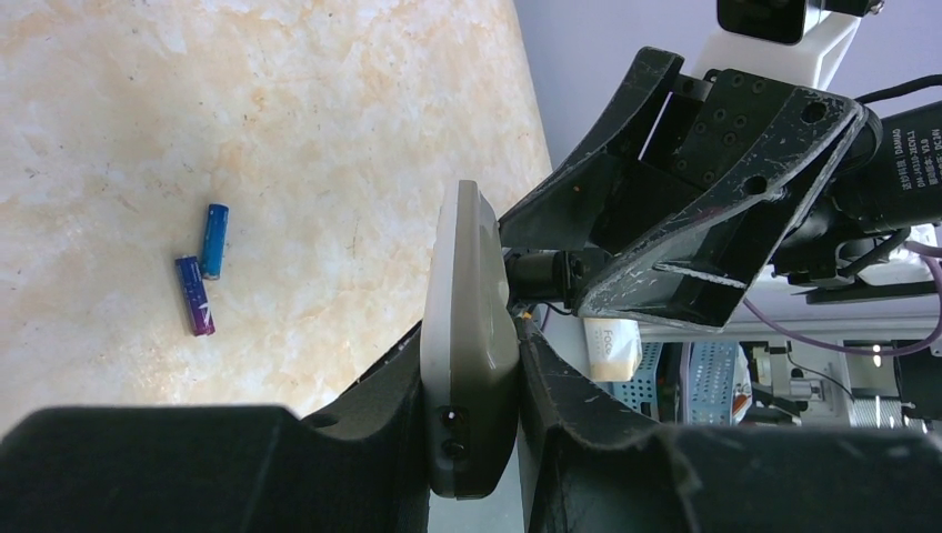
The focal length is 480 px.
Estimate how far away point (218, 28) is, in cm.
28.7
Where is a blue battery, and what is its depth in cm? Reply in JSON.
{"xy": [217, 211], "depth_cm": 26.9}
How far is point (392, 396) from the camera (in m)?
0.086
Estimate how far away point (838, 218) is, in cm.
26.5
